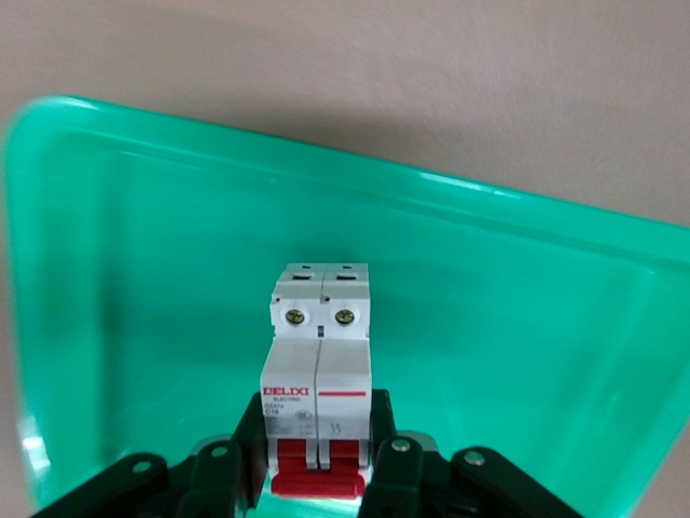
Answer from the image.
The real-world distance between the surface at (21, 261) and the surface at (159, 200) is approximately 0.07 m.
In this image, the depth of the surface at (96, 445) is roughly 0.27 m.
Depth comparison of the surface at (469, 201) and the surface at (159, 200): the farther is the surface at (159, 200).
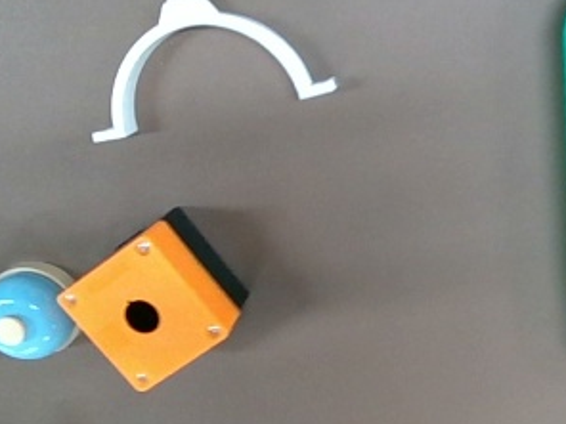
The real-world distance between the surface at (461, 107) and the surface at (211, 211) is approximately 0.17 m.
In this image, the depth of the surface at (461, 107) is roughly 0.45 m.
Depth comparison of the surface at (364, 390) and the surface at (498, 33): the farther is the surface at (364, 390).
